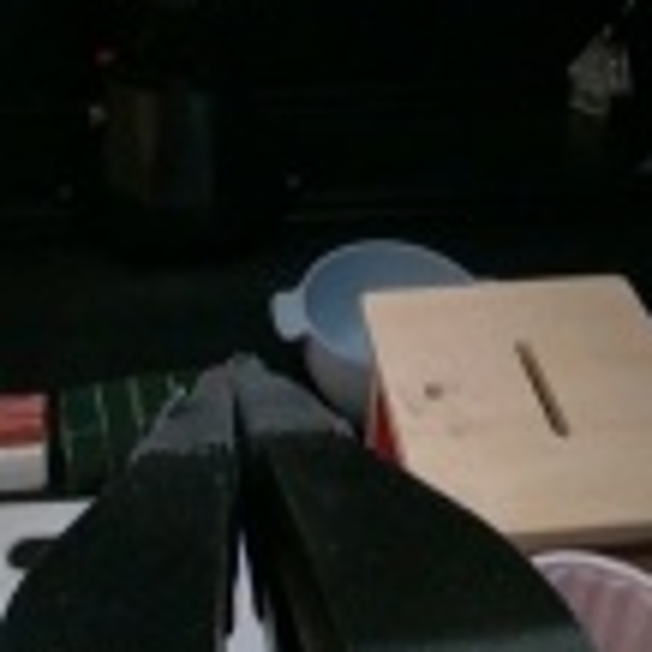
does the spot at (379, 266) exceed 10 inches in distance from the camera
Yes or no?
Yes.
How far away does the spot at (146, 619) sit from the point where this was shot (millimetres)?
79 millimetres.
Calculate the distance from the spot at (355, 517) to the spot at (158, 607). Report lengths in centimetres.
2.3 centimetres.
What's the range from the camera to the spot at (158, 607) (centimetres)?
8.1 centimetres.
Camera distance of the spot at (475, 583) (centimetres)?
8.7 centimetres.
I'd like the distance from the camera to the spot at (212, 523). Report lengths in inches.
3.7 inches.
